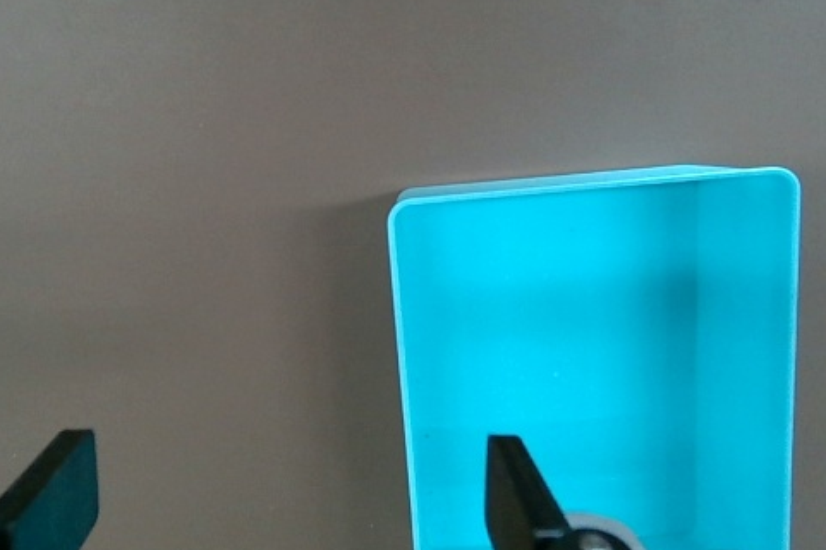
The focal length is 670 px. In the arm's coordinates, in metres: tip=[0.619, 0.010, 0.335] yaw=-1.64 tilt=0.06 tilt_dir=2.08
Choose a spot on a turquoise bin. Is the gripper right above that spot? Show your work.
Turquoise bin: pixel (601, 317)
Spot straight below the gripper: (343, 221)
Error right in the image ~ 0.194 m
Error up in the image ~ -0.074 m
Image right, in the arm's axes = (cos(yaw), sin(yaw)) = (cos(-1.64), sin(-1.64)) = (-0.069, -0.998)
Image up, in the arm's axes = (-sin(yaw), cos(yaw)) = (0.998, -0.069)
Move = error right * image right + error up * image up = 0.194 * (-0.069, -0.998) + (-0.074) * (0.998, -0.069) = (-0.087, -0.189) m
Target = tip + move = (0.619, 0.010) + (-0.087, -0.189) = (0.532, -0.179) m
Distance to move = sqrt((-0.087)**2 + (-0.189)**2) = 0.208 m
Lined up (within 0.02 m)? 0.208 >= 0.02, so no
